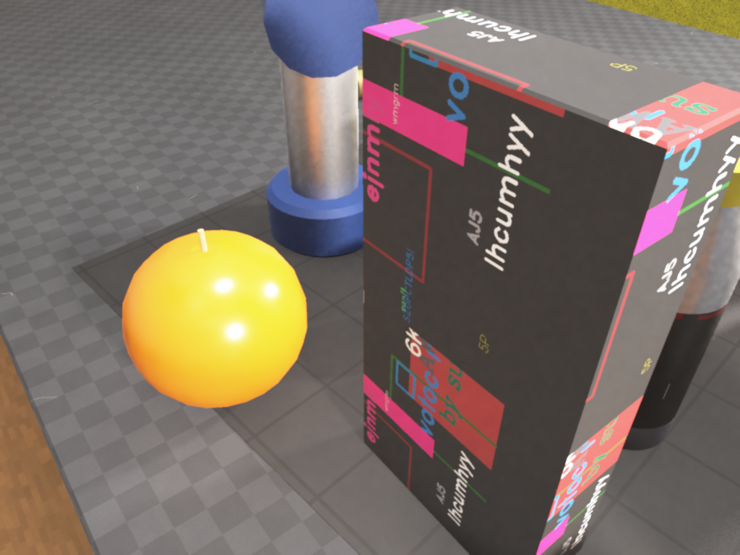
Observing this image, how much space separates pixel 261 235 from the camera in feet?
1.349

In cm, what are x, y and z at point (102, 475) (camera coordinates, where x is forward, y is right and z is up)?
(26.7, -11.5, -8.5)

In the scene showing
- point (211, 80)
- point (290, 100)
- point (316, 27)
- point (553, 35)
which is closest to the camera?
point (316, 27)

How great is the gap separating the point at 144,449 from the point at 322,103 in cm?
19.9

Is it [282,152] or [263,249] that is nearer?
[263,249]

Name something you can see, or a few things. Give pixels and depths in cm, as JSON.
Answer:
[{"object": "box", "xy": [523, 263], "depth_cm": 15.4}]

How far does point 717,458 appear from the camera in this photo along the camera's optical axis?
0.899 ft

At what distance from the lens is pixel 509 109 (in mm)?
139

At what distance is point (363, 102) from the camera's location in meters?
0.182

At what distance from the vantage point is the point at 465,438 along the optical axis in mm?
208

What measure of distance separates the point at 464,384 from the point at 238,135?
1.306 ft

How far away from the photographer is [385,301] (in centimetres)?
21.6

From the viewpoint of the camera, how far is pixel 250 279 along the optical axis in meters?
0.260

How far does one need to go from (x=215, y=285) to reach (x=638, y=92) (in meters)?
0.176

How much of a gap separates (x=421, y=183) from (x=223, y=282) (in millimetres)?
113

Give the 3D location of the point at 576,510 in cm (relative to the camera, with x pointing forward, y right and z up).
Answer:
(20.5, 6.8, -7.7)

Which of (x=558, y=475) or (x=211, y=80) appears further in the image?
(x=211, y=80)

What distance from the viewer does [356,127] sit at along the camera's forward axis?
0.368 m
